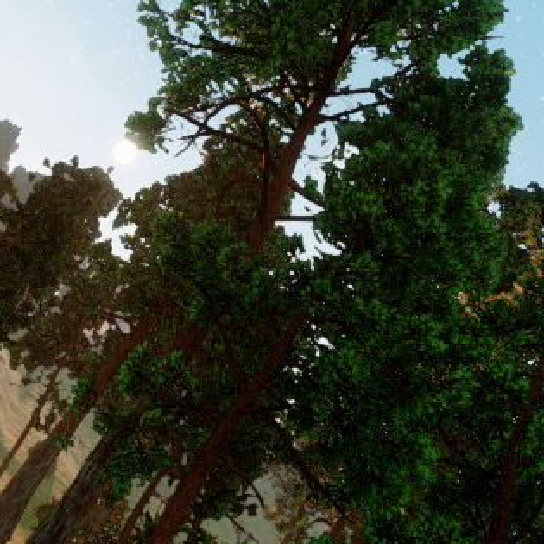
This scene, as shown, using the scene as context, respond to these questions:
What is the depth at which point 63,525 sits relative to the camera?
67.7 ft

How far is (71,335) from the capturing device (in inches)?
1977

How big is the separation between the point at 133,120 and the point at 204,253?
13.4 m

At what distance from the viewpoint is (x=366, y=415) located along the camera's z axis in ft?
66.4

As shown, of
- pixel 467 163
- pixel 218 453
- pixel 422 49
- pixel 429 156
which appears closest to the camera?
pixel 218 453

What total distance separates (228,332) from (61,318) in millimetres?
21779

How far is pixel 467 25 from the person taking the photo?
2190 centimetres

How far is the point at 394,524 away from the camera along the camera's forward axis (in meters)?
16.9

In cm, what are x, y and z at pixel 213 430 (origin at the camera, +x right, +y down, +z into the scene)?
(-188, 459, 1699)

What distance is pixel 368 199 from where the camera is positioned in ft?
54.6

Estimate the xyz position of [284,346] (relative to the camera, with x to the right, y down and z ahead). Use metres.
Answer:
(0.22, 2.29, 18.74)

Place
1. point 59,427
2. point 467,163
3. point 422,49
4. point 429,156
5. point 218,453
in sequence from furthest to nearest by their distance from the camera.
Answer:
point 59,427, point 467,163, point 422,49, point 429,156, point 218,453

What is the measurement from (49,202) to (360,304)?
24993mm

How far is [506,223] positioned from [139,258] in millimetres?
26451

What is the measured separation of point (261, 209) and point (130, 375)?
10784 mm

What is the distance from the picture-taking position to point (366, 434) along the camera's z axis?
59.3 ft

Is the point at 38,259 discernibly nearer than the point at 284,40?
No

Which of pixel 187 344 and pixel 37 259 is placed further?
pixel 37 259

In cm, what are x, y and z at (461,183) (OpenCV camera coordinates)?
(659, -334, 2140)

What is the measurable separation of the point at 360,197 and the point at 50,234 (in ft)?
75.3

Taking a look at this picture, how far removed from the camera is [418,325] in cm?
1640

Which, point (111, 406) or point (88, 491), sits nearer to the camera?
point (88, 491)

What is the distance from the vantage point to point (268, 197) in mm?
27633
